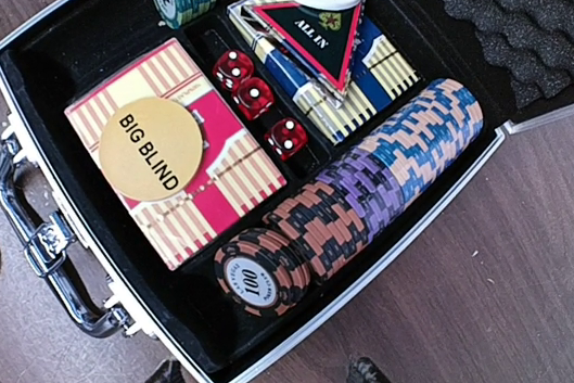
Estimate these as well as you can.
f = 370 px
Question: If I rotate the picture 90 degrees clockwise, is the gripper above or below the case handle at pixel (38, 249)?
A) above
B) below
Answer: B

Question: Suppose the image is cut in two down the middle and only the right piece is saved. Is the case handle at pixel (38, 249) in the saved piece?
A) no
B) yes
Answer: A

